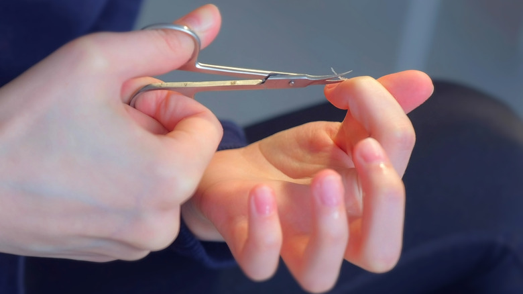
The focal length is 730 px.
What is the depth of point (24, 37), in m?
0.364
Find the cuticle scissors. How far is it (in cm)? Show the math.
Position in the image: (236, 72)
Edge pixels: (141, 88), (342, 80)
Span in pixels = sqrt((342 - 141)^2 + (88 - 80)^2) = 201 px
Real span ≈ 8.3 cm
Distance = focal length * real span / span in pixels = 730 * 8.3 / 201 = 30.1 cm
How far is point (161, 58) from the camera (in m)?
0.262
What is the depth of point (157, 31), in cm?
26.3
